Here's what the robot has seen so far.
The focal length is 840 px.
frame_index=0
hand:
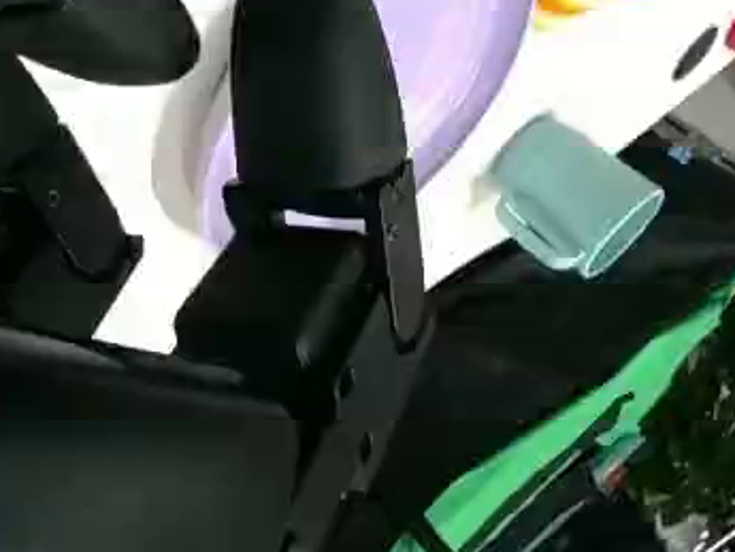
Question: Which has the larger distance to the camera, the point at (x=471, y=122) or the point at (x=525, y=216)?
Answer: the point at (x=525, y=216)

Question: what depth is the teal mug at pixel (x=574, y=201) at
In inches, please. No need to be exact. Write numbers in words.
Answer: twenty-two inches

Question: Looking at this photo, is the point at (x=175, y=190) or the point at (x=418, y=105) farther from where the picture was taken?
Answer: the point at (x=418, y=105)

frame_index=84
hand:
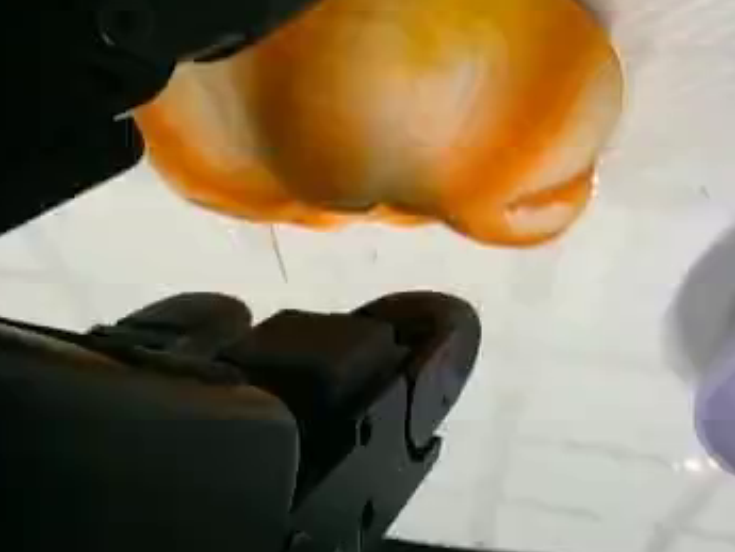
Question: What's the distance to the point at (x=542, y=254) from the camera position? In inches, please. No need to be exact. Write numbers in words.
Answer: nine inches

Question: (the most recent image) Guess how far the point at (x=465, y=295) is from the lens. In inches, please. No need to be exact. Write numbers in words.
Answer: ten inches

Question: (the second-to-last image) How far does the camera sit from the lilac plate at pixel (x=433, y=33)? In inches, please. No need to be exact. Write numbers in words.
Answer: fifteen inches

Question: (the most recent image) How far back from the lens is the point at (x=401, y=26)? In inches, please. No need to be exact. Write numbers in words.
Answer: six inches

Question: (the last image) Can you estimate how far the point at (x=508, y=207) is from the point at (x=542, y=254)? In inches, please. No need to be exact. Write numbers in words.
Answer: three inches

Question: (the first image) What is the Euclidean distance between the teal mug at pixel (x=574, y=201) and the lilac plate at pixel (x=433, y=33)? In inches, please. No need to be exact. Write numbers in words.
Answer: eight inches

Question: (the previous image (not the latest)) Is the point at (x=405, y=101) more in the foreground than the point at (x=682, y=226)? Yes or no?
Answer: yes

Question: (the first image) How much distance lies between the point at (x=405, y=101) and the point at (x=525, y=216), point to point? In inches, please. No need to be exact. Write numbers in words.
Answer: seven inches

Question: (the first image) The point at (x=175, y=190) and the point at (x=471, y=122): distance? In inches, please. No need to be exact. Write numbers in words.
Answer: seven inches

